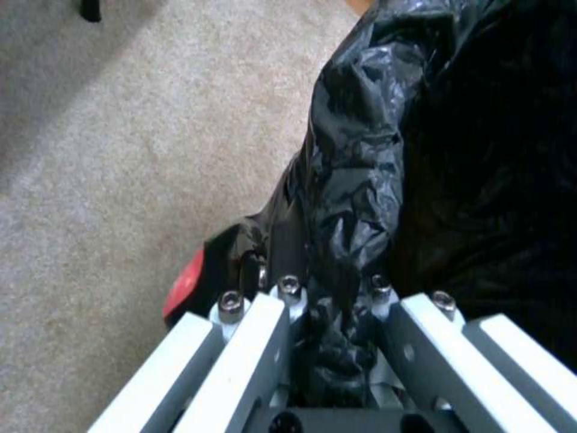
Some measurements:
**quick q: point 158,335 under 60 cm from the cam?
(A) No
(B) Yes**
B

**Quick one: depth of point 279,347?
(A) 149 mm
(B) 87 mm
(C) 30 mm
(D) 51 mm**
B

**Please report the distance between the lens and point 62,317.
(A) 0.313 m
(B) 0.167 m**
A

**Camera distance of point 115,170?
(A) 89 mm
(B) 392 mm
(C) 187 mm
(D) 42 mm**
B

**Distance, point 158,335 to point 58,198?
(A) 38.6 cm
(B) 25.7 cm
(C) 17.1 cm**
C

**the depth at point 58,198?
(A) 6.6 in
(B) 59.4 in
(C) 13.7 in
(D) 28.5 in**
C

